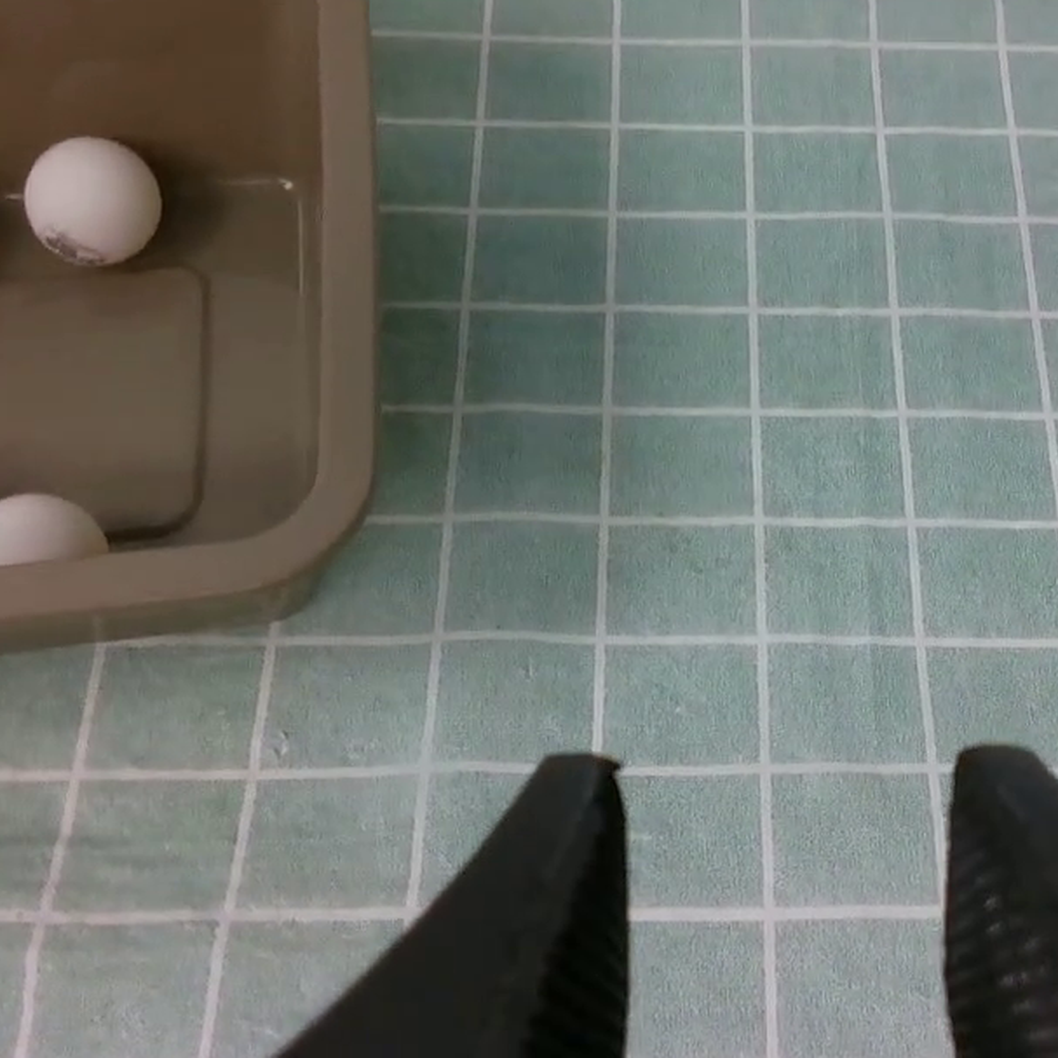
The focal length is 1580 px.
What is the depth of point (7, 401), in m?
0.503
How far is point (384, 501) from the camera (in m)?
0.492
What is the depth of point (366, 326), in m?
0.416
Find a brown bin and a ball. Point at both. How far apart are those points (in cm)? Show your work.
Brown bin: at (150, 389), depth ≈ 50.8 cm
Ball: at (88, 189), depth ≈ 50.5 cm
Offset in the image plane ≈ 6.6 cm
Depth offset = 50.8 − 50.5 = 0.3 cm
Straight-line distance = √(offset in the image plane² + depth offset²) = √(6.6² + 0.3²) = 6.6 cm
